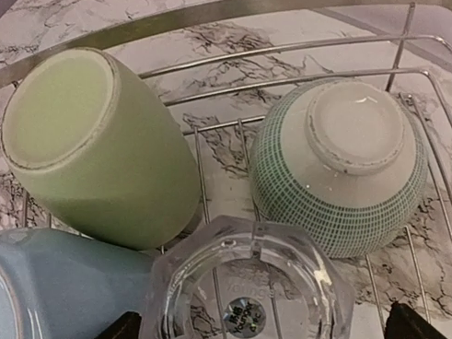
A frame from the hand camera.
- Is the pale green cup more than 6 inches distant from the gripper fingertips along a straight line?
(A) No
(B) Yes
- A
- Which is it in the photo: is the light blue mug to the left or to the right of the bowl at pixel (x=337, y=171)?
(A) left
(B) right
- A
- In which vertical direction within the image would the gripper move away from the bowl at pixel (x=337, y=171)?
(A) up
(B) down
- B
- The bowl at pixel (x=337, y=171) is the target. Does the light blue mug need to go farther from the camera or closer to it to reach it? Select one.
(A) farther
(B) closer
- A
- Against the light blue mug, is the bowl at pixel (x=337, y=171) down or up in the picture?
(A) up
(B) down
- A
